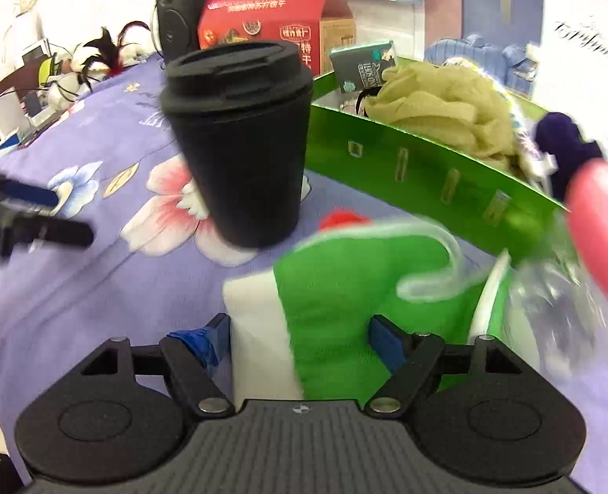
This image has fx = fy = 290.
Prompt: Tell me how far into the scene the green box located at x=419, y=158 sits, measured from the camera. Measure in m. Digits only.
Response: 0.180

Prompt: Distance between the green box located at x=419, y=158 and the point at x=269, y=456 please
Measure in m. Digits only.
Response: 0.189

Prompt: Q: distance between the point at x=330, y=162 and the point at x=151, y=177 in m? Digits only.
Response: 0.174

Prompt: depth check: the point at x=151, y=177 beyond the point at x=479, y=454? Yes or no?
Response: Yes.

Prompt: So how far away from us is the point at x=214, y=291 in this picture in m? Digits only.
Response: 0.176

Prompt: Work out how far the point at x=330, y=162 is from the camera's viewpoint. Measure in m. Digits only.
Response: 0.237

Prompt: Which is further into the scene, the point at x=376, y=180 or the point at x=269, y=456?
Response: point at x=376, y=180

